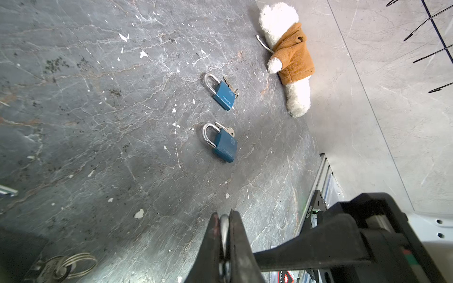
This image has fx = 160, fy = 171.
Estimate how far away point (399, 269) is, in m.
0.072
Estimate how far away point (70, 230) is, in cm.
11.4
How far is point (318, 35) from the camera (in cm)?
52.9
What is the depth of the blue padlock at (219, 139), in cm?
23.4
